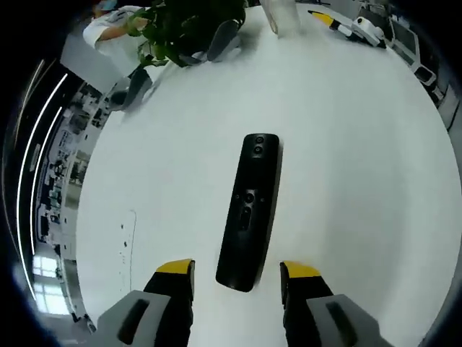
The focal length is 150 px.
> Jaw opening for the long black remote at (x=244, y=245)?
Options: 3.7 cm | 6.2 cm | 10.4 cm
3.7 cm
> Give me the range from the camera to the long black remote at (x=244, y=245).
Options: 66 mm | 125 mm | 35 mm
125 mm
